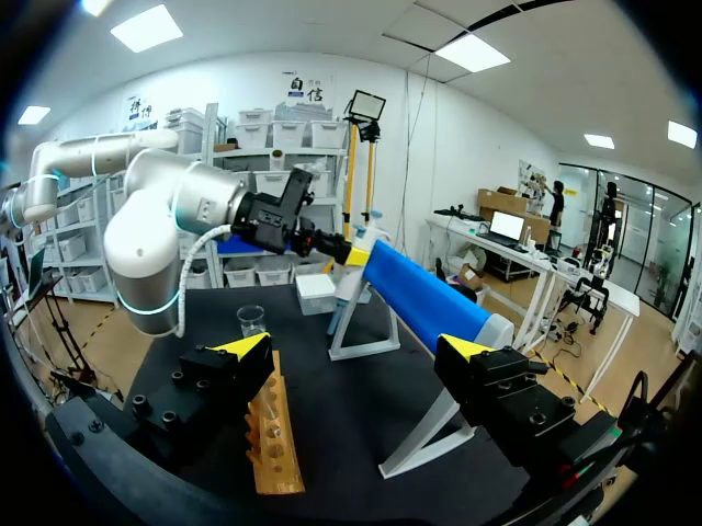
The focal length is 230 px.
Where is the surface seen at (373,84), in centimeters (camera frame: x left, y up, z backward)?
(-20.1, 193.1, -209.3)

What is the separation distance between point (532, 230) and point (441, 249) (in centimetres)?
137.8

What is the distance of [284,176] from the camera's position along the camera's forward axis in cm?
162.6

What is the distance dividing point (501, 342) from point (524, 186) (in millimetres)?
4484

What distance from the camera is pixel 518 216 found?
1650mm

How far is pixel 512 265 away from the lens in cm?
267.5

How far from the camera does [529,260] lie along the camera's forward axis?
1.312 m

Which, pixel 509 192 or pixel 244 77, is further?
pixel 509 192

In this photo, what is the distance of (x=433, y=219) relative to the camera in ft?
7.856

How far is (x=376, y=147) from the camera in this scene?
2353 mm

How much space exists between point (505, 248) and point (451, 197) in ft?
4.974

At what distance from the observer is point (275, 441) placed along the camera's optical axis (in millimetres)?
202

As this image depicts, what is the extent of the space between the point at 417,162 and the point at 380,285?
2.595 metres

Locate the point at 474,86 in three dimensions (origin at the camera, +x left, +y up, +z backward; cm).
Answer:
(-156.7, 224.1, -213.8)

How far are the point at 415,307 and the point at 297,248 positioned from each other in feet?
0.542

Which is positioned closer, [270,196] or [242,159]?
[270,196]

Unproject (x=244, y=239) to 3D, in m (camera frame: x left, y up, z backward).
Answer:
(0.145, 0.021, -0.276)

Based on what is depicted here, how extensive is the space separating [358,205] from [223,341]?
2146mm

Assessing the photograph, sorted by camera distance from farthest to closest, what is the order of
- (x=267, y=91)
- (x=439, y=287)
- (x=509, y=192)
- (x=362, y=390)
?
1. (x=509, y=192)
2. (x=267, y=91)
3. (x=362, y=390)
4. (x=439, y=287)

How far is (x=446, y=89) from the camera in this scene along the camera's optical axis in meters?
2.338

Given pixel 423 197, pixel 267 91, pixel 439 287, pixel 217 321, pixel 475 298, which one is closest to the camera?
pixel 439 287

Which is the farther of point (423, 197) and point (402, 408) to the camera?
point (423, 197)

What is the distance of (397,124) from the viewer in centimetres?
232.8
